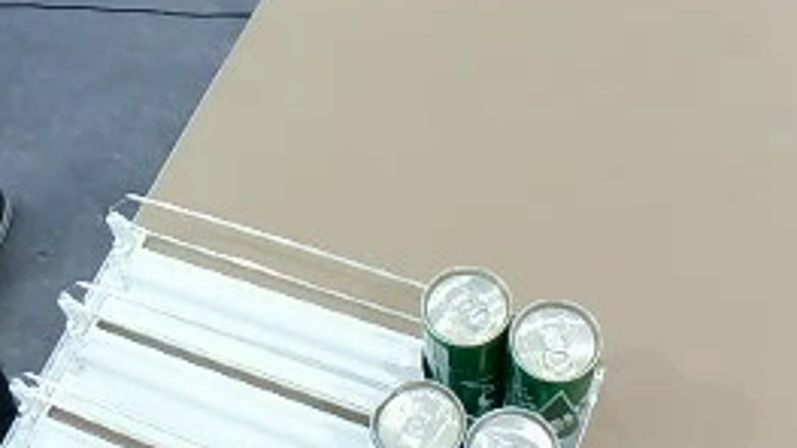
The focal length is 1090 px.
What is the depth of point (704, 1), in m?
0.867
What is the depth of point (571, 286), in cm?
76.6
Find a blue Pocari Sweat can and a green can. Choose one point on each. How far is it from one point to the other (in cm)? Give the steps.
Blue Pocari Sweat can: at (422, 422), depth ~ 58.5 cm
Green can: at (462, 304), depth ~ 61.4 cm
Offset across the image ~ 7.0 cm
Depth offset = 61.4 - 58.5 = 2.9 cm
Distance = sqrt(offset across the image**2 + depth offset**2) = sqrt(7.0**2 + 2.9**2) = 7.6 cm
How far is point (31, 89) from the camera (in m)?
2.171
